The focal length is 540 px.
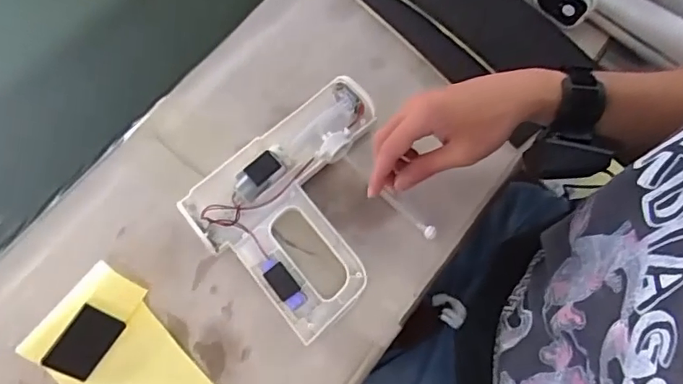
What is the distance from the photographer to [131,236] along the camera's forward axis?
0.545 meters

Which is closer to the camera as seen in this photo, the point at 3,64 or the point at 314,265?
the point at 314,265

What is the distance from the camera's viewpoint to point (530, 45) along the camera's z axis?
597mm

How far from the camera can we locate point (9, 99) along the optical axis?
75.6cm

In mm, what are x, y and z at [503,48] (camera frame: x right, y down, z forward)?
(178, -159, 600)

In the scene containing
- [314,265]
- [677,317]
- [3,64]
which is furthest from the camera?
[3,64]

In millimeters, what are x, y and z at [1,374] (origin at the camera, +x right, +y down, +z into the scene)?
(-304, 164, 487)

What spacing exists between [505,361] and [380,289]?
0.128m

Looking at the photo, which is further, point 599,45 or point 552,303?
point 599,45

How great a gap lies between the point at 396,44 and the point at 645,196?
342 millimetres

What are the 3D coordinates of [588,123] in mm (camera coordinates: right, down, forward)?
(203, -57, 447)

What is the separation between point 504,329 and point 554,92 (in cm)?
22.4

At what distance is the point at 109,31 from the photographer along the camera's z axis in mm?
717

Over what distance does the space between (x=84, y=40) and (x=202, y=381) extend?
1.619ft

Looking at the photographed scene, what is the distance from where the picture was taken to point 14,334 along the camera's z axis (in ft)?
1.639

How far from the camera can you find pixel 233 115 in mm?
582

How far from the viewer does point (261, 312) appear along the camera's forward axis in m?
0.503

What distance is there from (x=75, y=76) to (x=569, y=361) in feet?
2.315

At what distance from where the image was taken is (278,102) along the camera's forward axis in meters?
0.588

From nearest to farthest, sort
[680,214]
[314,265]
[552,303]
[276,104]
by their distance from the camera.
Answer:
[680,214] < [552,303] < [314,265] < [276,104]

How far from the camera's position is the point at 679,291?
28.5cm

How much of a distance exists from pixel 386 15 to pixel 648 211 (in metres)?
0.377

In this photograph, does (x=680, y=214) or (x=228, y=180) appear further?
(x=228, y=180)
